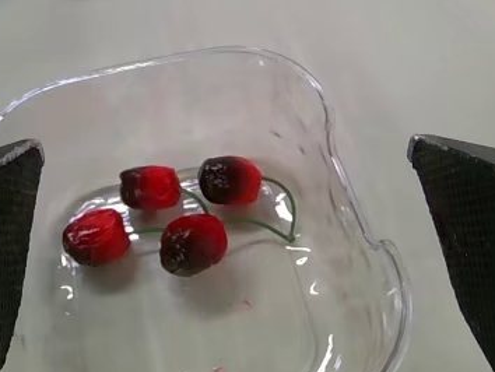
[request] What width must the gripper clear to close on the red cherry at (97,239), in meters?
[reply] Around 0.029m
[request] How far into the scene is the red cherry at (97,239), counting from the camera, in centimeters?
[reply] Around 26.3cm
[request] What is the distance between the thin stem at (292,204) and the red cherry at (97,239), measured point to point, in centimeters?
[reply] Around 10.0cm
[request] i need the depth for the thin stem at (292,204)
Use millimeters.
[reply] Around 281mm
